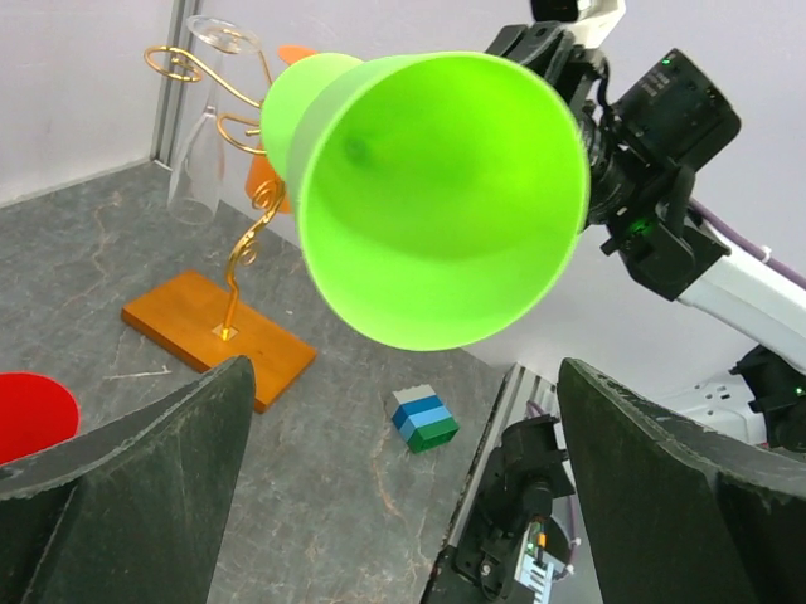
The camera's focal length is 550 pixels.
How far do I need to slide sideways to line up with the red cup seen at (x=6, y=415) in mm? left by 290
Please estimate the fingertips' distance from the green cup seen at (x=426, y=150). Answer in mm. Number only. 92
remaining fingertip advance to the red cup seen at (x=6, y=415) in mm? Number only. 105
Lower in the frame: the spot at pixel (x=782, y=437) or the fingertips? the spot at pixel (x=782, y=437)
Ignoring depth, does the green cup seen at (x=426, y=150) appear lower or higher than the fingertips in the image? higher
